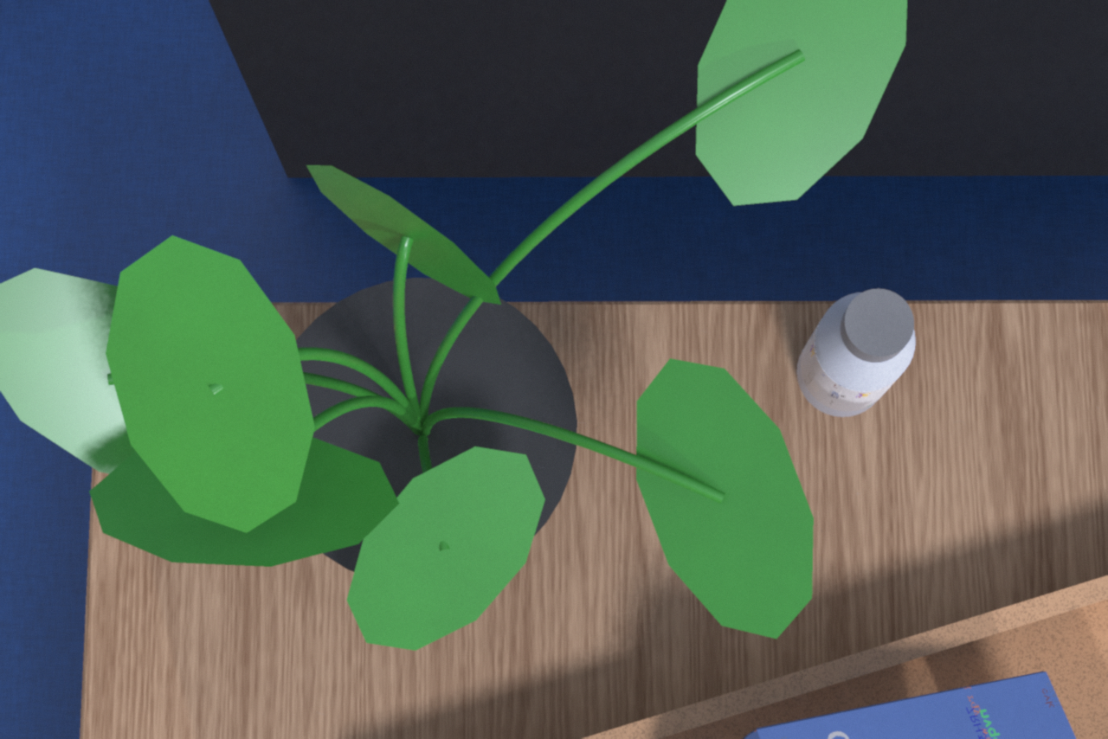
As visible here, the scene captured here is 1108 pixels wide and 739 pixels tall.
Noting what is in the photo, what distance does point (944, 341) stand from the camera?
0.928 metres

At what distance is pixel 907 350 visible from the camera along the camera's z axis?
840 mm

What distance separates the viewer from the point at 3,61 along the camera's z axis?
5.593 ft

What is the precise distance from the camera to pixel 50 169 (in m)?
1.684

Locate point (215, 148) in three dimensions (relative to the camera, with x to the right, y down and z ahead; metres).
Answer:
(-0.301, -0.196, 1.689)

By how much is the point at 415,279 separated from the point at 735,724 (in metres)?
0.261

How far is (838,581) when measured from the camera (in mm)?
904

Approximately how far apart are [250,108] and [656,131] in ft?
1.248

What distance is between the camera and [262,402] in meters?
0.546

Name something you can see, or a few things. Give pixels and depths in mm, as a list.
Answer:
- bottle (857, 352): 822 mm

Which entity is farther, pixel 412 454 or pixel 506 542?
pixel 412 454

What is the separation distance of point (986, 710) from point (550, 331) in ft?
0.930

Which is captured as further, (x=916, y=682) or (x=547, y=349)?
(x=916, y=682)

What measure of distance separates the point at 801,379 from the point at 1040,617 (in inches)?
6.46

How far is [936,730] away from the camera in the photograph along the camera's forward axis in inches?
29.74

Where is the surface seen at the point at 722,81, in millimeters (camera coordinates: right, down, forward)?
(51, -87, 577)

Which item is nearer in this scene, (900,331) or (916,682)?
(900,331)

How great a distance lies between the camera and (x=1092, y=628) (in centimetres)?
89.7
